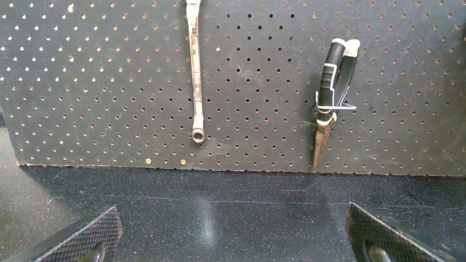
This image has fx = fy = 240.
Seen from the wrist camera, the pegboard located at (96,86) is offset from the fingertips by 19.6cm left.
The depth at the pegboard is 32.2cm.
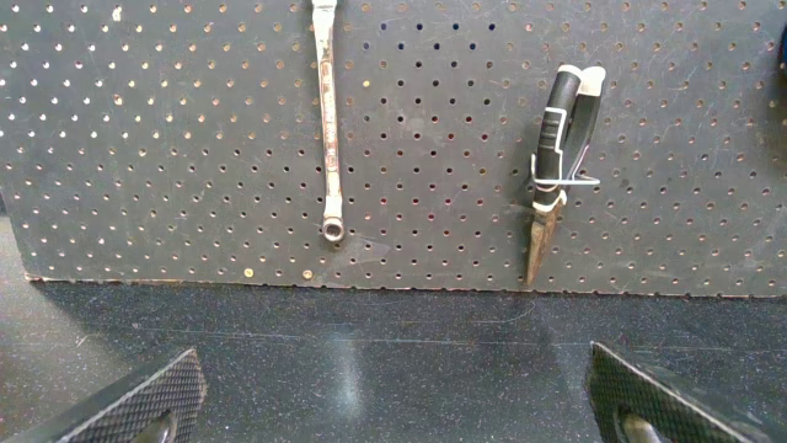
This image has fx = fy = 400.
Seen from the wrist camera, the pliers are offset from the fingertips by 11.6cm right.
The depth at the pegboard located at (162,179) is 33.1cm.
